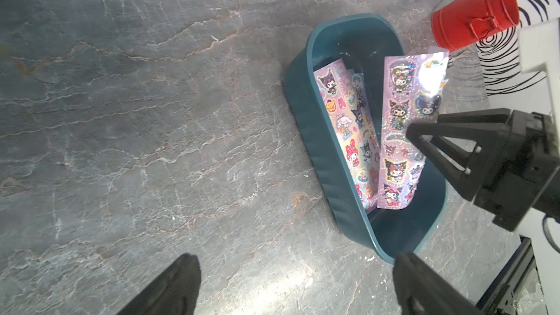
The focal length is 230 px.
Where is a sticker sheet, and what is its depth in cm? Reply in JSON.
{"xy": [413, 75], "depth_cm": 22.6}
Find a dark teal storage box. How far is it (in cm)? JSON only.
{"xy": [358, 38], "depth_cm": 30.1}
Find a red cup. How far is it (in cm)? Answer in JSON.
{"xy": [482, 12], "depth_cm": 41.9}
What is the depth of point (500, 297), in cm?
46.2
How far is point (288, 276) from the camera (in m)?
0.235
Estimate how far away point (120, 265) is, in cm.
16.6
